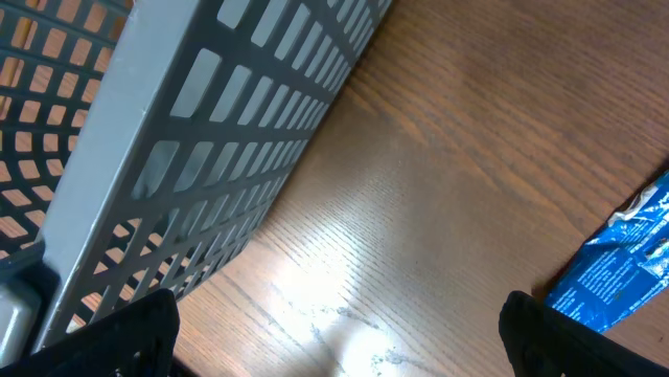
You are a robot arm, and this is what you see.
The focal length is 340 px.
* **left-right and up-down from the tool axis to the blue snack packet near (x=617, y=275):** right 23 centimetres, then down 11 centimetres
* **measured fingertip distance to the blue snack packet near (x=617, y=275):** 29 centimetres
